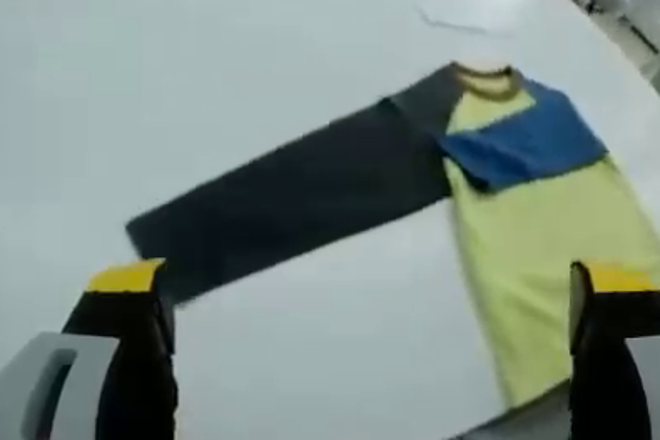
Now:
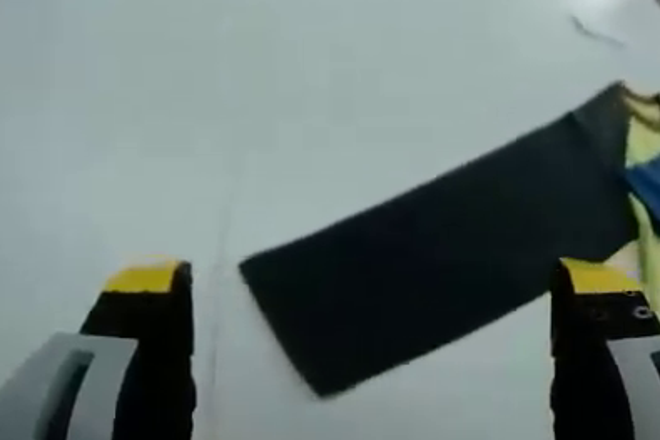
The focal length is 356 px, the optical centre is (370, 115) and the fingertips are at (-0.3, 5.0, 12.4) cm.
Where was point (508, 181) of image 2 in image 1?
[316, 156]
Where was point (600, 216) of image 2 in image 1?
[408, 180]
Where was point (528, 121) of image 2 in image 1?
[344, 109]
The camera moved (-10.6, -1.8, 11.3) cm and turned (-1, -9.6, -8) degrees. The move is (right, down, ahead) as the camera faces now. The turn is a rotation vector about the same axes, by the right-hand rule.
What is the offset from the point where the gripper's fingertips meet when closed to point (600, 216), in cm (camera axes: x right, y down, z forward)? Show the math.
In image 1: (408, 180)
Lens distortion: too large to triangulate
Depth by eye ≈ 25.1 cm
Right of the camera ≈ 19.9 cm
Down from the camera ≈ 8.7 cm
Offset = (right, down, depth) − fingertips = (19.9, 8.7, 25.1) − (-0.3, 5.0, 12.4) = (20.2, 3.7, 12.7) cm
Between the fingers? no
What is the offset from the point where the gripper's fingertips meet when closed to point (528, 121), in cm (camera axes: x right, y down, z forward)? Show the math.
In image 1: (344, 109)
Lens distortion: too large to triangulate
Depth by eye ≈ 30.5 cm
Right of the camera ≈ 14.6 cm
Down from the camera ≈ 0.5 cm
Offset = (right, down, depth) − fingertips = (14.6, 0.5, 30.5) − (-0.3, 5.0, 12.4) = (14.9, -4.5, 18.1) cm
Between the fingers? no
